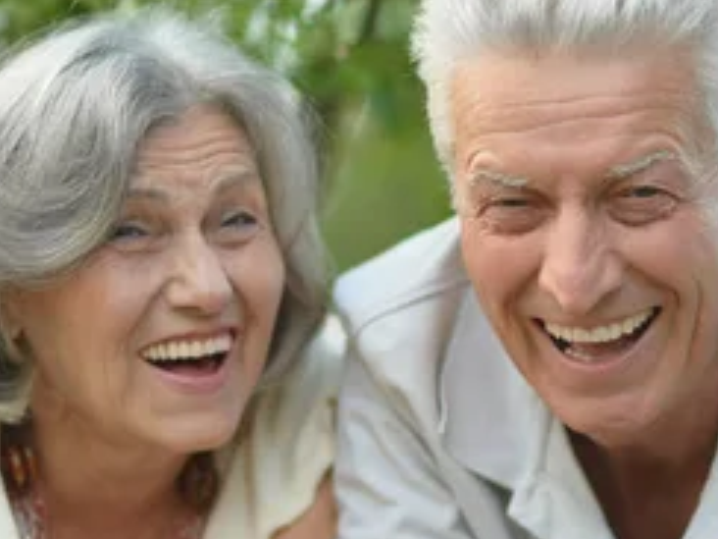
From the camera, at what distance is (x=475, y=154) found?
376cm

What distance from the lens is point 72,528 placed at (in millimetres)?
4296

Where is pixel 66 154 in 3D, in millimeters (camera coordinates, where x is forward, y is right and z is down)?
(3950, -487, -190)

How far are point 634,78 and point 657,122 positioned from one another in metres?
0.08

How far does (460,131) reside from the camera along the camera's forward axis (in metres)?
3.83

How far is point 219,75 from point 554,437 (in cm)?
86

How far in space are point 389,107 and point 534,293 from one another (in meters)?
1.13

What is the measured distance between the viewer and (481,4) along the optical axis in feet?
12.4

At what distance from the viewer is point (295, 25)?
480 cm

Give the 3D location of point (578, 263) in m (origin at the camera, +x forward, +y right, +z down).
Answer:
(3.64, 0.34, -0.01)

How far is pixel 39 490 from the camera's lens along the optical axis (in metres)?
4.26

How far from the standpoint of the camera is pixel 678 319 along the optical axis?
378 centimetres

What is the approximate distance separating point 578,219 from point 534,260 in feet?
0.33

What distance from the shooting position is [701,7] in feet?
12.2

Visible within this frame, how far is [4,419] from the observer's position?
4096 mm

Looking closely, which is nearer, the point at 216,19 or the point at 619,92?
the point at 619,92

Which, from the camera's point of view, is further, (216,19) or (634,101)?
(216,19)

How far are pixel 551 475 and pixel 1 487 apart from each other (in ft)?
3.10

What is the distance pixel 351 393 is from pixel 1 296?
25.6 inches

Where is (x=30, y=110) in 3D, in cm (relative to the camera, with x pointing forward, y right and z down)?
(401, -55, -27)
